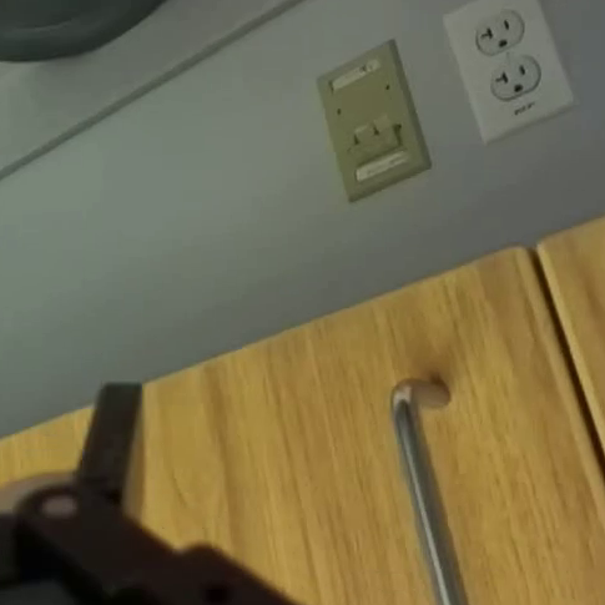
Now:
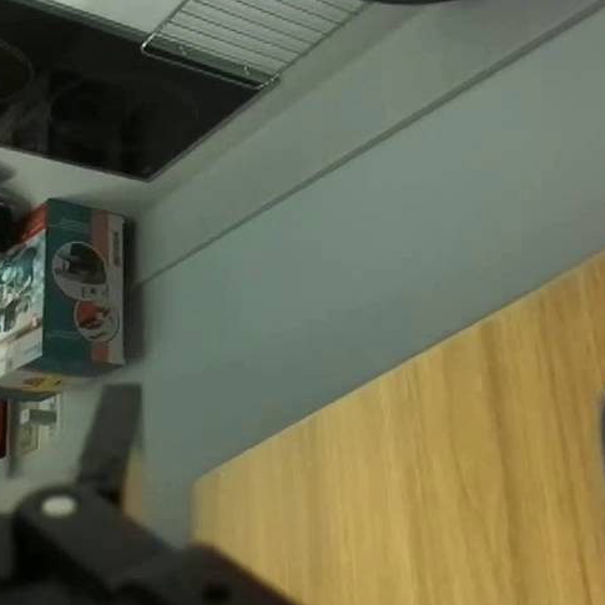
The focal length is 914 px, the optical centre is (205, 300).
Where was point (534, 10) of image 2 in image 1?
[113, 77]
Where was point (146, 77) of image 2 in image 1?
out of view
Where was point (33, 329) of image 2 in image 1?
out of view
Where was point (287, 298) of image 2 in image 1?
out of view
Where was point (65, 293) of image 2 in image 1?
out of view
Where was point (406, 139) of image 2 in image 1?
[0, 191]
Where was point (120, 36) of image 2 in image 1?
out of view
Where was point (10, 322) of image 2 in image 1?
out of view
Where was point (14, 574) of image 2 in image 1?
on the gripper
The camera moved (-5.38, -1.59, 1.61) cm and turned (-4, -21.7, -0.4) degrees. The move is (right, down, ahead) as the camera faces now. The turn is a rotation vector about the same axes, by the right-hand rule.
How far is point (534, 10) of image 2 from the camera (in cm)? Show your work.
Same point in image 1: (113, 77)
Lens distortion: small
Corrected for the turn = (113, 77) rotated by (4, 21.7, 0.4) degrees = (470, -1)
Shift in x = 470 - 534 = -64 px
Pixels from centre = 470 - 205 = 265 px
Depth = (focal length · move right - pixels from centre · move ahead) / shift = (914 · (-5.38) - 265 · 1.61) / (-64) = (-4917.32 - 426.65) / (-64) = -5343.97 / (-64) = 83.5 cm
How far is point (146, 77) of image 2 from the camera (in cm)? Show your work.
Same point in image 1: out of view, so can't triangulate
Depth by eye ≈ 105.1 cm
